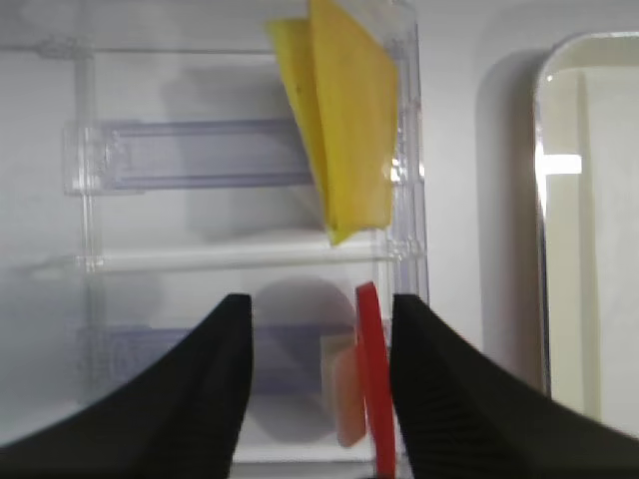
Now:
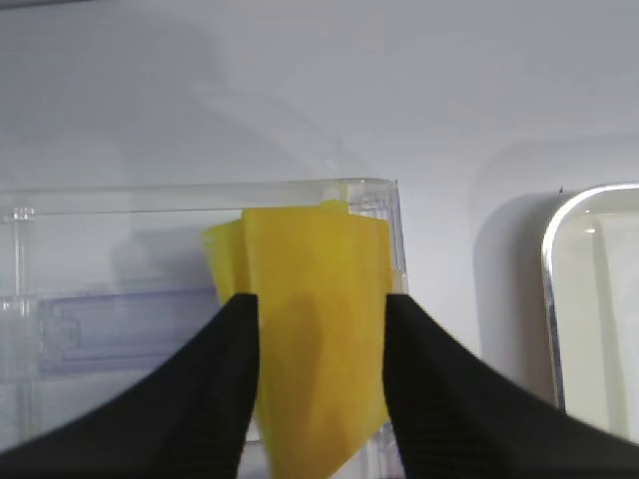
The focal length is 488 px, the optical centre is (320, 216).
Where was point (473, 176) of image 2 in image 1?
[481, 32]
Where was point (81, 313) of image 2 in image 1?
[136, 140]
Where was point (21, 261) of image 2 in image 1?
[82, 92]
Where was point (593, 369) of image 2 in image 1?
[567, 197]
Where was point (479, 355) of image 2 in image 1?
[475, 185]
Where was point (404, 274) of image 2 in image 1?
[420, 115]
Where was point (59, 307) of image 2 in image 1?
[116, 134]
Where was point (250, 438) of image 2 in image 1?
[281, 248]
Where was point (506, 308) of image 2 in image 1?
[500, 146]
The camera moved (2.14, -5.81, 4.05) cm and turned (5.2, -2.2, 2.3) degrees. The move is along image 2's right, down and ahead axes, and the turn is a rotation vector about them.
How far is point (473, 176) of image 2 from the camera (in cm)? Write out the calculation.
Match in image 1: (481, 32)
Lens distortion: small
With the camera's turn undone = (481, 32) rotated by (-5.2, 2.2, -2.3) degrees = (490, 73)
Disparity in y = 73 - 176 = -103 px
Pixels from centre = 73 - 216 = -143 px
Depth = (focal length * move down - pixels from centre * move ahead) / disparity = (488 * (-5.81) - (-143) * 4.05) / (-103) = (-2835.28 - (-579.15)) / (-103) = -2256.13 / (-103) = 21.9 cm
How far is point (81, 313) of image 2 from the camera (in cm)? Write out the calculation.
Match in image 1: (136, 140)
Lens distortion: small
With the camera's turn undone = (136, 140) rotated by (-5.2, 2.2, -2.3) degrees = (157, 192)
Disparity in y = 192 - 313 = -121 px
Pixels from centre = 192 - 216 = -24 px
Depth = (focal length * move down - pixels from centre * move ahead) / disparity = (488 * (-5.81) - (-24) * 4.05) / (-121) = (-2835.28 - (-97.2)) / (-121) = -2738.08 / (-121) = 22.6 cm
